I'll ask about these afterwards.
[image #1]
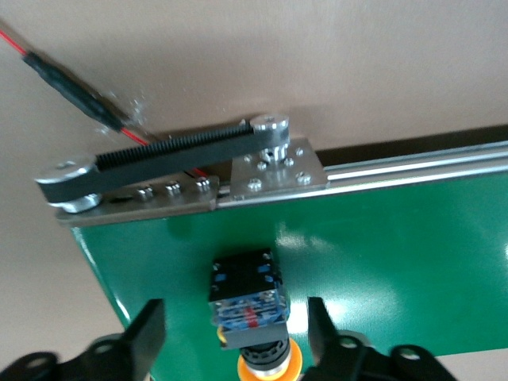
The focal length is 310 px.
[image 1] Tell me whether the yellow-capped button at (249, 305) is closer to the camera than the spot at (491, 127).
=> Yes
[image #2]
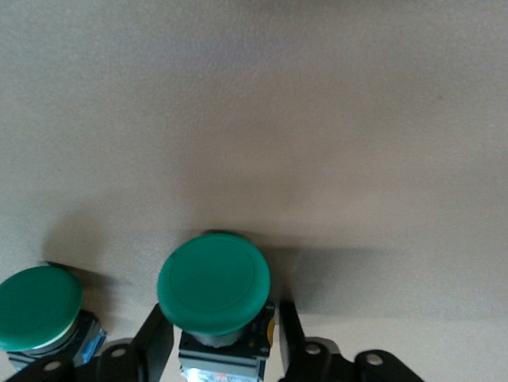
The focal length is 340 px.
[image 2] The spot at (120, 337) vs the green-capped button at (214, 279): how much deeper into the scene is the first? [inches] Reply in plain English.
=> The spot at (120, 337) sits 3.5 in further back.
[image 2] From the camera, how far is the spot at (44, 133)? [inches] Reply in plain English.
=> It's roughly 4.3 in from the lens.
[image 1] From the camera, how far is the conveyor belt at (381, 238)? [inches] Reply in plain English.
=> Roughly 6.4 in.
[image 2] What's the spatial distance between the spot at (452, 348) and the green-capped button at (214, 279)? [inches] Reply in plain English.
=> 4.8 in
